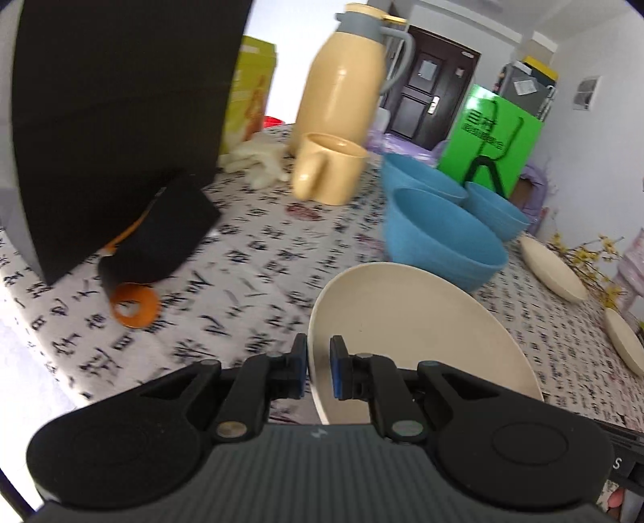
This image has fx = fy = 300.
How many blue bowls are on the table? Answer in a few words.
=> Three blue bowls
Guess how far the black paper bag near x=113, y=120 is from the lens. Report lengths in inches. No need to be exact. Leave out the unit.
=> 7
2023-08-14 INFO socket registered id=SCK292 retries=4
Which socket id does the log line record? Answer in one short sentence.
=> The socket id is SCK292.
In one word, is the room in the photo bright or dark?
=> Bright
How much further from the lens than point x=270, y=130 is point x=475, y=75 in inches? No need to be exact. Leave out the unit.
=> 109
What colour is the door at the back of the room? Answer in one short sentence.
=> The door is dark brown.
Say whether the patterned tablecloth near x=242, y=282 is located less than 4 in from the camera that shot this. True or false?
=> false
